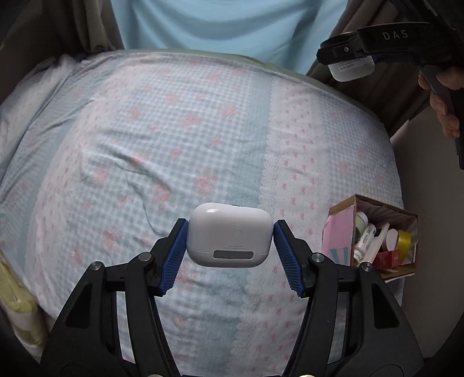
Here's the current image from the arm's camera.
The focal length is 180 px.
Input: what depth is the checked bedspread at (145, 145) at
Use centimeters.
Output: It's about 39.1 centimeters away.
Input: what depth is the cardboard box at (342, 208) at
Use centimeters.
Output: It's about 33.0 centimeters away.
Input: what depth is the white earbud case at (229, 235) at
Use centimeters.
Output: It's about 10.5 centimeters away.
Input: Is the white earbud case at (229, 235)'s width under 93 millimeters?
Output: Yes.
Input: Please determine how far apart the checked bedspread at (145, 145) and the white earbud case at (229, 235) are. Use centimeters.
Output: Looks like 37.3 centimeters.
